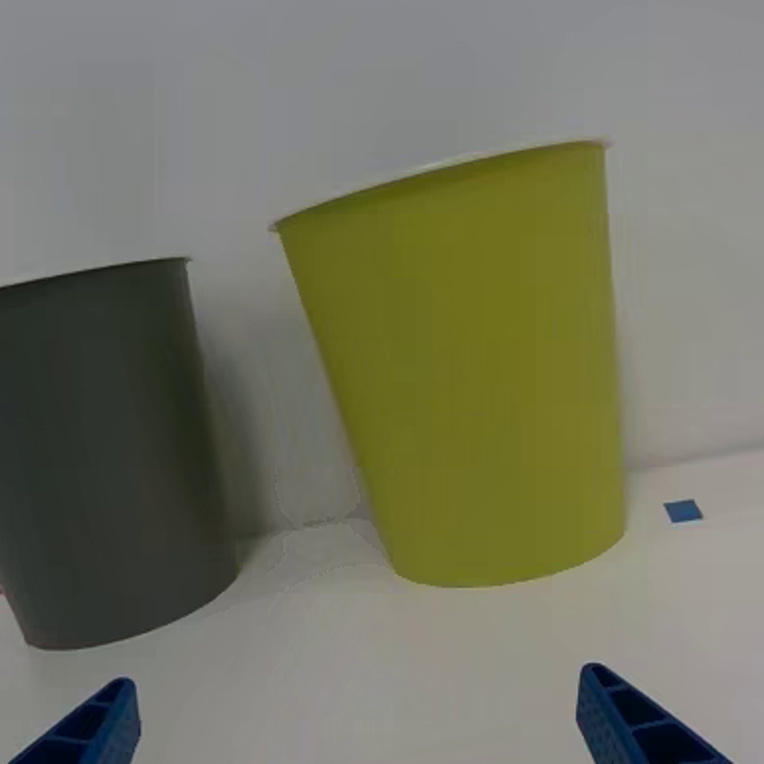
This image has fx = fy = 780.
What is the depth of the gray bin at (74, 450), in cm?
48.5
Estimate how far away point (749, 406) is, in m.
0.586
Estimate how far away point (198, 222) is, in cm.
59.9
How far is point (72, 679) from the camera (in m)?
0.461
